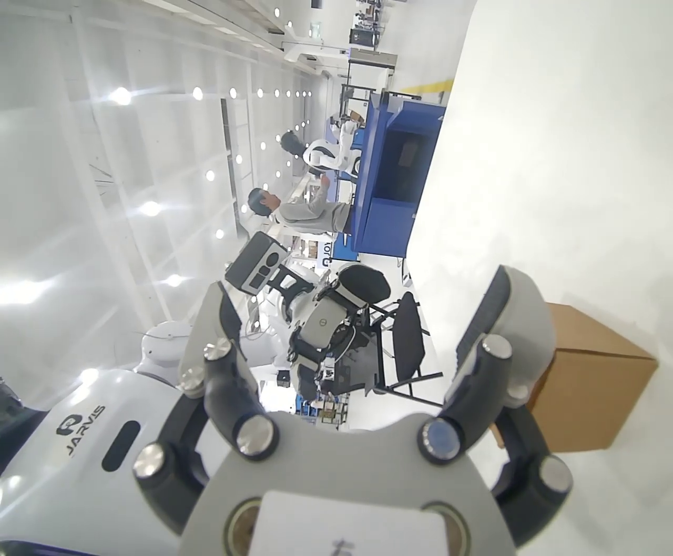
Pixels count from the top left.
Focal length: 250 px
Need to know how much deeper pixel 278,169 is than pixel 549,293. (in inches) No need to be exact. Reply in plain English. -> Something like 241 inches.
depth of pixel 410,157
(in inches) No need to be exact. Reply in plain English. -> That's 45 inches.
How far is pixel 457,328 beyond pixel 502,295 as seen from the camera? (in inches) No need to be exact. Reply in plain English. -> Something like 12 inches.
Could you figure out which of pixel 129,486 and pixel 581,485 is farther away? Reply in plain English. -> Pixel 129,486 is deeper.
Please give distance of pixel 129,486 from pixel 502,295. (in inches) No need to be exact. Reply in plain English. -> My estimate is 19 inches.
